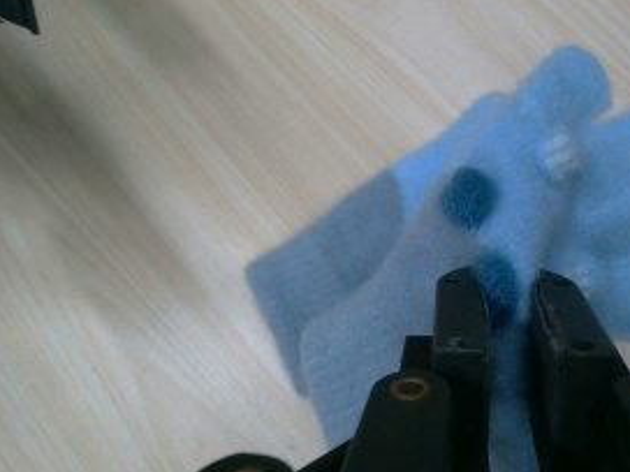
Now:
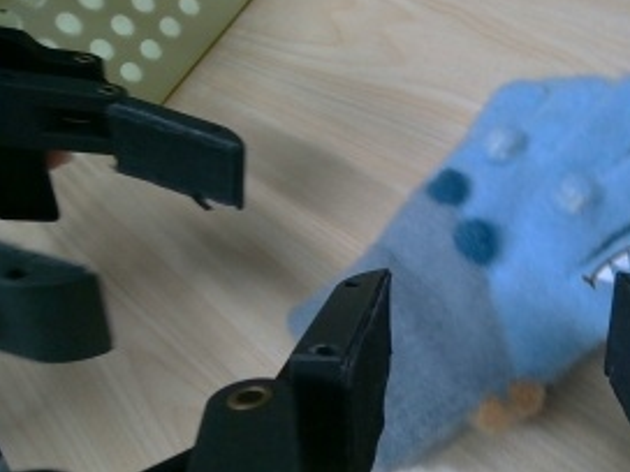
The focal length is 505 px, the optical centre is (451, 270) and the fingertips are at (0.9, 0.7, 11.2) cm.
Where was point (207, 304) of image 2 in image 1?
[122, 193]
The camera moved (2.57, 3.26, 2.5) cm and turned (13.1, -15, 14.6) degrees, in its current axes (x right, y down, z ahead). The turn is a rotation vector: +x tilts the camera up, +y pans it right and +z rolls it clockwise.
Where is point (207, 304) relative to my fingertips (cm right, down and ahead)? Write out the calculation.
Same point in image 1: (122, 193)
Lens distortion: small
Corrected for the turn = (122, 193) rotated by (-13.1, 15, -14.6) degrees = (290, 371)
Disparity in x = 290 − 207 = 83 px
Pixels from centre = 290 − 451 = -161 px
Depth = (focal length × move right − pixels from centre × move ahead) / disparity = (505 × 2.57 − (-161) × 2.5) / 83 = (1297.85 − (-402.5)) / 83 = 1700.35 / 83 = 20.5 cm
Right of the camera = (x − centre x) × depth / focal length = (207 − 451) × 20.5 / 505 = -9.9 cm
Down from the camera = (y − centre y) × depth / focal length = (304 − 270) × 20.5 / 505 = 1.4 cm
From the fingertips = (right, down, depth) − fingertips = (-9.9, 1.4, 20.5) − (0.9, 0.7, 11.2) = (-10.8, 0.7, 9.3) cm
Between the fingers? no
